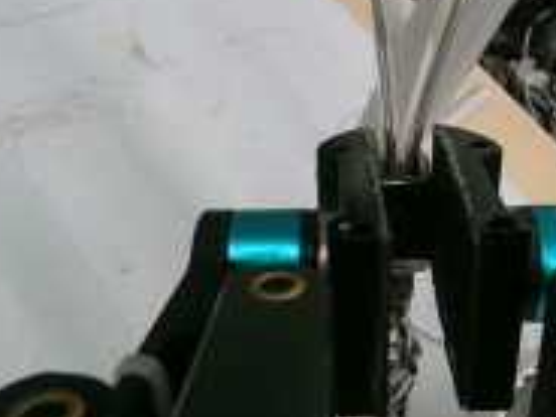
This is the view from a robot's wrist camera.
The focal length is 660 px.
What's the z-distance of the spot at pixel (258, 80) from the camera? Answer in centimetres. Digits only. 34.6
Estimate how far from the lens the spot at pixel (349, 321) is. Answer in centimetres. Digits only. 9.1
Is the spot at pixel (203, 16) more in the foreground than the spot at pixel (74, 267)? No.
Depth reading at the spot at pixel (137, 306)? Answer in centimetres. Digits only. 26.3
Depth of the spot at pixel (161, 110) from the viewer? Answer in centimetres. Digits only. 32.1
How far does the camera sit from the spot at pixel (131, 312)? Answer in centimetres. Digits only. 26.1
